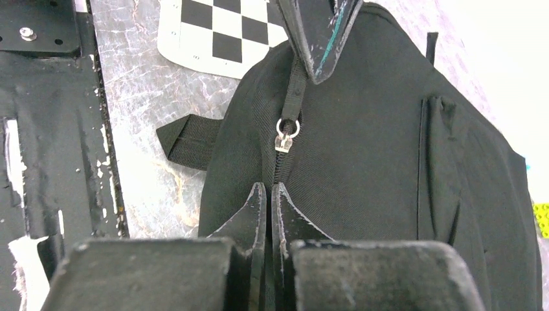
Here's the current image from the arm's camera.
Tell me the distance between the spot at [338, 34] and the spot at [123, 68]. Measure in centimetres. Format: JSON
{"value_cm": 22}

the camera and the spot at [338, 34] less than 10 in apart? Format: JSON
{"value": true}

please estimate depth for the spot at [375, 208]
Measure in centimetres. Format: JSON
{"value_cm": 24}

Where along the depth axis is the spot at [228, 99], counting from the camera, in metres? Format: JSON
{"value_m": 0.32}

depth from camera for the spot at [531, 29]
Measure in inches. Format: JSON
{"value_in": 21}

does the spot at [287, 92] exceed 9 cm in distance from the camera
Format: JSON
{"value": true}

